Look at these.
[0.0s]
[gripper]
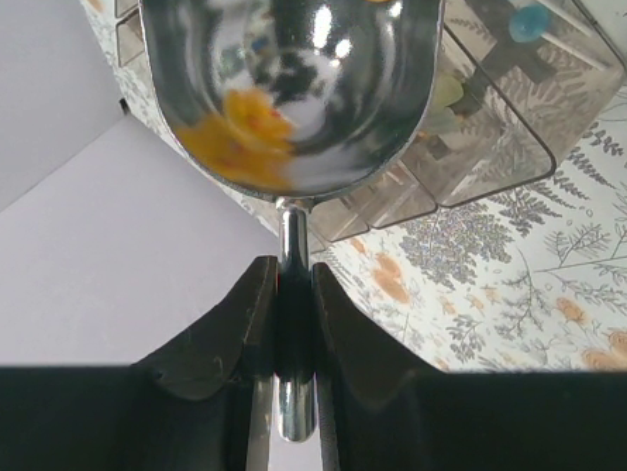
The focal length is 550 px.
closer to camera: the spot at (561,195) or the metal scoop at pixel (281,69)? The metal scoop at pixel (281,69).
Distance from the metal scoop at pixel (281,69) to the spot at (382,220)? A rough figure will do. 222 mm.
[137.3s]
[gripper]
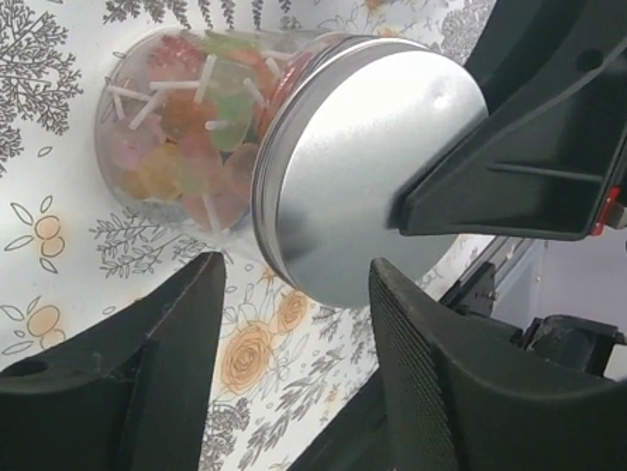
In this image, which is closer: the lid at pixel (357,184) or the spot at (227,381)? The lid at pixel (357,184).
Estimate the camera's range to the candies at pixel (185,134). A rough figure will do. 182 mm.
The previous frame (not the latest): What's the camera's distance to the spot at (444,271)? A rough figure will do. 452 mm.
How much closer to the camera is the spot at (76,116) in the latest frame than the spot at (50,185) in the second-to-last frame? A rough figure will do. 607 mm.
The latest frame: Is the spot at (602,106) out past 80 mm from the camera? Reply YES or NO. YES.
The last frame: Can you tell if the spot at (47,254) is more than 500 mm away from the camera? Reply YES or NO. NO.
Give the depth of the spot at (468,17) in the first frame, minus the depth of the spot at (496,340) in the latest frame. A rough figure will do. 158 mm.
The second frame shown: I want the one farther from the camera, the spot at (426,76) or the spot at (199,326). The spot at (426,76).
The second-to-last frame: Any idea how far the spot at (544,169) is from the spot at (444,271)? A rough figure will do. 257 mm.
